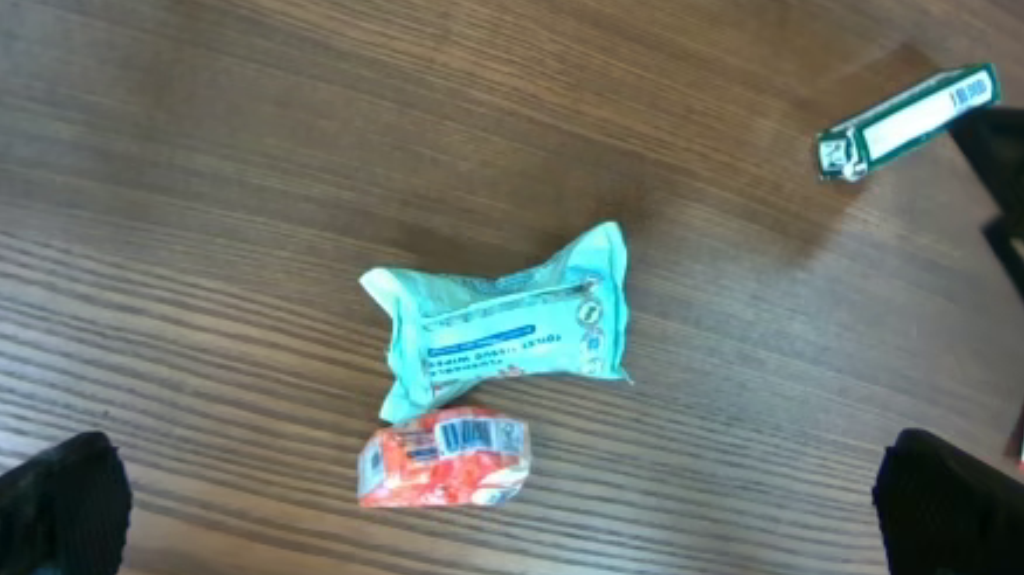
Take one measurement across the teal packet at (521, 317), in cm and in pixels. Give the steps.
Physical size ≈ 10.7 cm
Edge pixels: (392, 342), (624, 299)
Apparent size = √((624 − 392)² + (342 − 299)²) = 236 px
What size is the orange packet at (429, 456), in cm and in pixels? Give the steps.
Physical size ≈ 7.4 cm
Edge pixels: (361, 456), (529, 456)
Apparent size = 529 − 361 = 168 px
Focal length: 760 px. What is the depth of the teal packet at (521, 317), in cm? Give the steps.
Distance from the camera = focal length × physical size ÷ apparent size = 760 × 10.7 ÷ 236 = 34.5 cm
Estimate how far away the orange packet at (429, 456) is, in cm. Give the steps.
Distance from the camera = focal length × physical size ÷ apparent size = 760 × 7.4 ÷ 168 = 33.5 cm
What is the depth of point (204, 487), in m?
0.347
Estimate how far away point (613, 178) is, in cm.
38.7
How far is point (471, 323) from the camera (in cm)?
32.8
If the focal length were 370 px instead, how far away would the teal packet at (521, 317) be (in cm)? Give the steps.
Distance from the camera = focal length × physical size ÷ apparent size = 370 × 10.7 ÷ 236 = 16.8 cm
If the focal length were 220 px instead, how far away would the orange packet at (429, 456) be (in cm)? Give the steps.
Distance from the camera = focal length × physical size ÷ apparent size = 220 × 7.4 ÷ 168 = 9.7 cm
